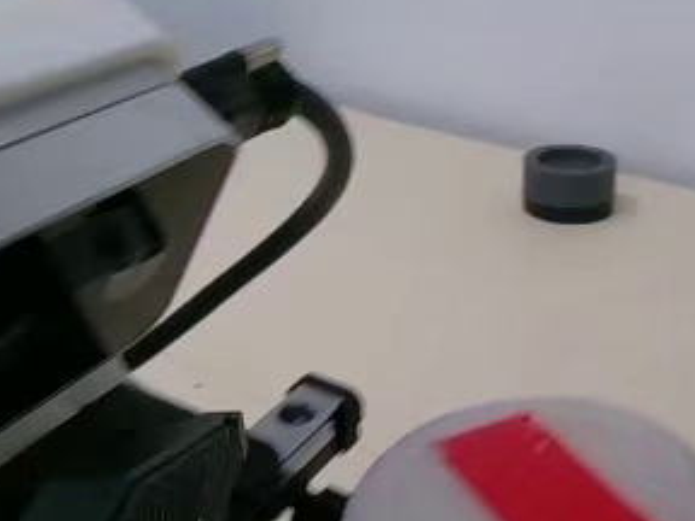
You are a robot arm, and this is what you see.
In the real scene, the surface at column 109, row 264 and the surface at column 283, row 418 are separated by 7.2 centimeters, point to point.
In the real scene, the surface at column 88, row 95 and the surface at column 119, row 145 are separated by 0.8 centimeters, point to point.
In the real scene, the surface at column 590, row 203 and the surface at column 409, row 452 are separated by 54.1 centimeters, point to point.
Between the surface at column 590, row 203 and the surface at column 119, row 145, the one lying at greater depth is the surface at column 590, row 203.
